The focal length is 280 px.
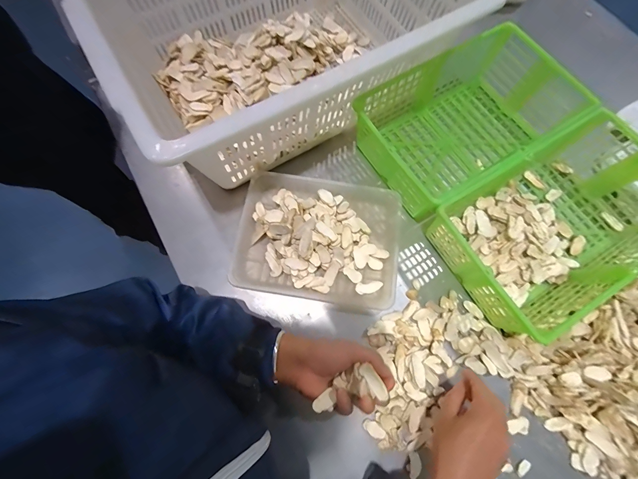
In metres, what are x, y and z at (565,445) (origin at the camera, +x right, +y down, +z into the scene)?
(0.352, 0.294, 0.397)

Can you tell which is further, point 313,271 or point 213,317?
point 313,271

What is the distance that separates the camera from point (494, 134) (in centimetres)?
54.3

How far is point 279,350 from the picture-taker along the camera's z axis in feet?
1.114

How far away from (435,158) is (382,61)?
0.236m

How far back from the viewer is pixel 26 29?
54.3 centimetres

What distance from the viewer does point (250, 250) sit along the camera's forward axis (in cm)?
46.8

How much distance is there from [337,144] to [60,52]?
2.106 ft

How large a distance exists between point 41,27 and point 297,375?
787 millimetres

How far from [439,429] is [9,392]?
395mm

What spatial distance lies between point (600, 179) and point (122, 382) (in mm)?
716

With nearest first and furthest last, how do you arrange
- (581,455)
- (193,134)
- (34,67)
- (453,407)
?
1. (193,134)
2. (453,407)
3. (581,455)
4. (34,67)

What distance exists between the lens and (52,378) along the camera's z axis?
0.173 m

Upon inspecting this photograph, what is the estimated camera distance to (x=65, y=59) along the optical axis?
62.8 cm

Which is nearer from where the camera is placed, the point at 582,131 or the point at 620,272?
the point at 620,272

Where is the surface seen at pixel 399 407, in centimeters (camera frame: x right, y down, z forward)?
(11.5, 24.0, 39.7)

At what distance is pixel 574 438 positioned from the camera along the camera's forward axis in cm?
39.7

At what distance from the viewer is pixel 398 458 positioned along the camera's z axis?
15.20 inches

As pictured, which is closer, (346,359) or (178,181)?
(346,359)

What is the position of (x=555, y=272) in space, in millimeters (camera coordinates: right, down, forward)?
(385, 55, 453)

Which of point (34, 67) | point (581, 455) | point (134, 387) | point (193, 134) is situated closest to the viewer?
point (134, 387)

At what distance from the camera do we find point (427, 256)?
47.2 cm

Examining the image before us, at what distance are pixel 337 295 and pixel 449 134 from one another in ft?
1.258
